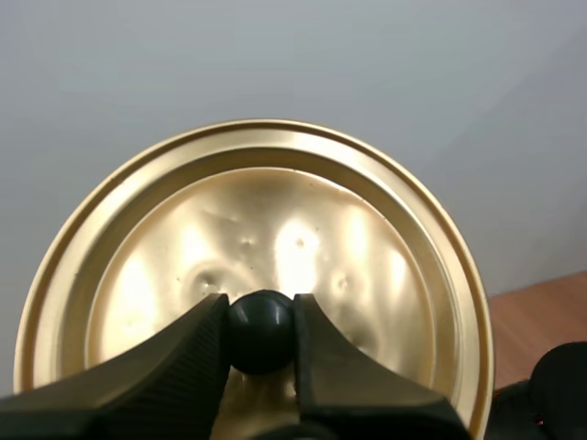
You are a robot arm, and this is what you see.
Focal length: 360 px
quick q: the lid located at (275, 211) under 26 centimetres from the cam? Yes or no? Answer: yes
quick q: point (429, 148) under 59 centimetres from the cam? Yes or no? Answer: yes
quick q: point (482, 148) under 100 centimetres from the cam? Yes or no? Answer: yes
quick q: point (408, 16) under 20 centimetres from the cam? Yes or no? Answer: no
quick q: point (287, 46) under 68 centimetres from the cam? Yes or no? Answer: yes
quick q: point (113, 216) under 30 centimetres from the cam? Yes or no? Answer: yes
How much distance separates the camera from point (424, 81)? Report lengths in centimeters. No need to be exact. Say it as you would aloud. Answer: thirty-nine centimetres
Give the depth of point (130, 123) relative to the camera. Report lengths in centimeters. No need to be exact. Say it as you would aloud. Answer: thirty-three centimetres
